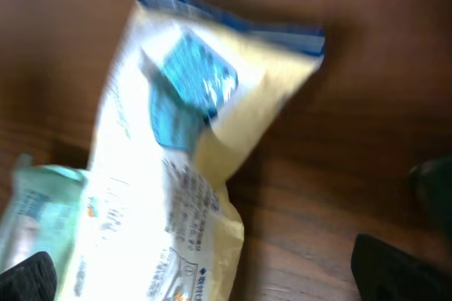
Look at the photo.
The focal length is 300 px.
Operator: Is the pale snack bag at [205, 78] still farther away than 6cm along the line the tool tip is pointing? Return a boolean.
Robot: False
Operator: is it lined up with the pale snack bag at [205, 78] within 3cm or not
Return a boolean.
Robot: False
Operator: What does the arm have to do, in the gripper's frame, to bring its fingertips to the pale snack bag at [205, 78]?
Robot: 0.4cm right, 5.4cm up and 4.0cm forward
